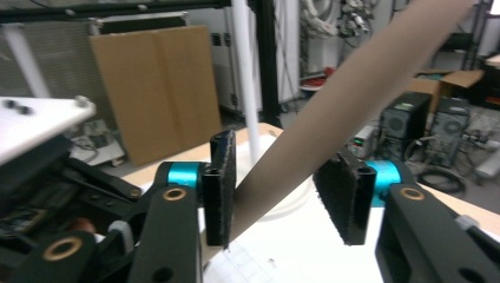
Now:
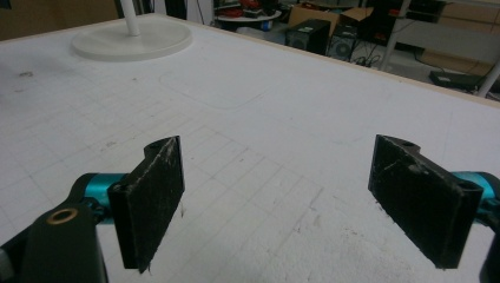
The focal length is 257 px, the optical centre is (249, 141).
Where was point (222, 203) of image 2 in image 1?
out of view
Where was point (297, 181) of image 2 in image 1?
out of view
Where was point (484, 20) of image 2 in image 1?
out of view
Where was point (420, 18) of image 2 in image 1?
out of view
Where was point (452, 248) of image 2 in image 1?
on the gripper
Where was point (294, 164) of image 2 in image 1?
out of view
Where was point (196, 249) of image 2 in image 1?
out of view
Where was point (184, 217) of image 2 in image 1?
out of view
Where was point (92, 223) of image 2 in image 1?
on the gripper
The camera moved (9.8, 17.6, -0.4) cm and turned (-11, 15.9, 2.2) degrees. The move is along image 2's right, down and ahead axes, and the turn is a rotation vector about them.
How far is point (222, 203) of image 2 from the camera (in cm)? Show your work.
In image 1: out of view, so can't triangulate
Depth by eye ~ 19.5 cm
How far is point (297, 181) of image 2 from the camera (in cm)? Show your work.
In image 1: out of view, so can't triangulate
Depth by eye ~ 21.4 cm
